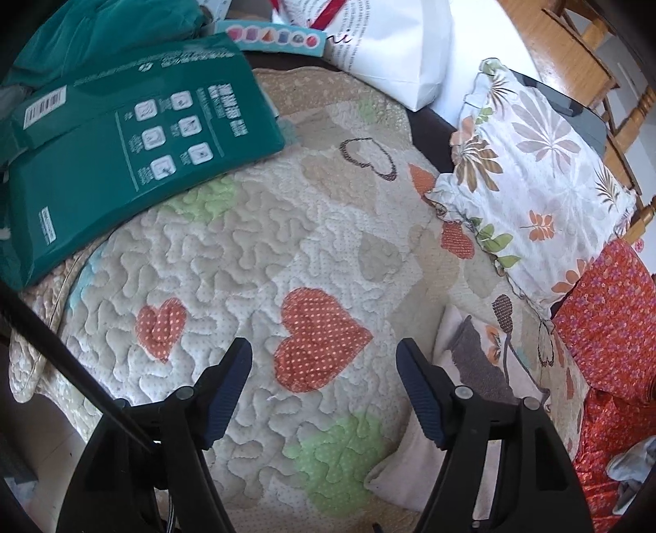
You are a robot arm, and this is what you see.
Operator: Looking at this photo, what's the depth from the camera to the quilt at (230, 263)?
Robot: 0.202 m
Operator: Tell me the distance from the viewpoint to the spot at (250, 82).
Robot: 0.225 m
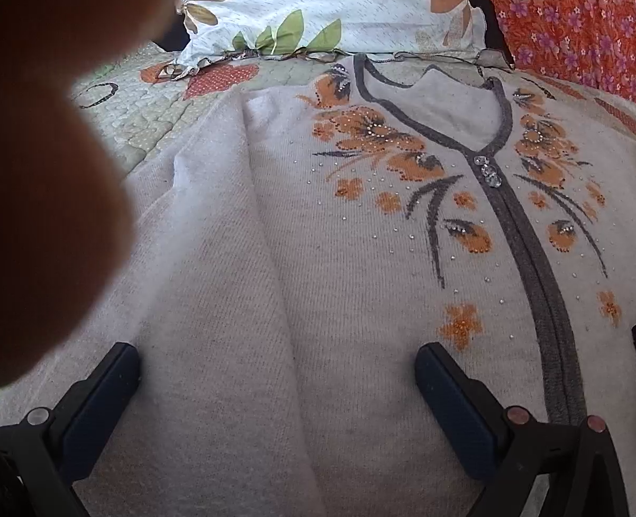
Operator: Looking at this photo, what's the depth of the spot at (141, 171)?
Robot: 0.164 m
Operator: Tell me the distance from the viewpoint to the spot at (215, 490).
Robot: 0.073 m
